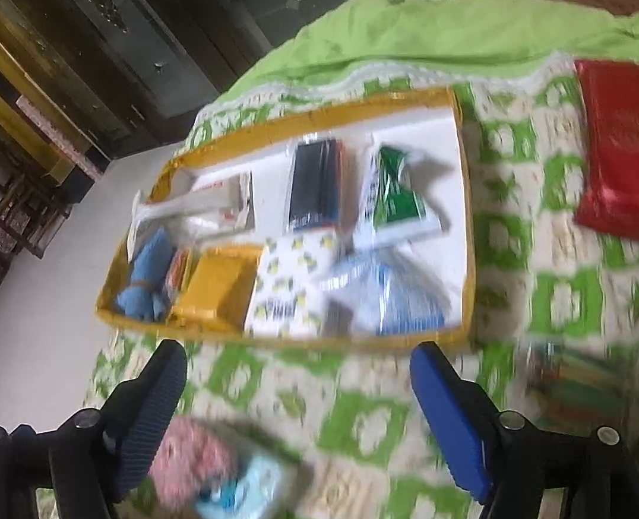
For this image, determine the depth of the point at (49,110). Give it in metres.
Approx. 1.898 metres
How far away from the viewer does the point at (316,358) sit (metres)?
Approx. 0.215 metres
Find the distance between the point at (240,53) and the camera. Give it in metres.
Approx. 1.170 metres
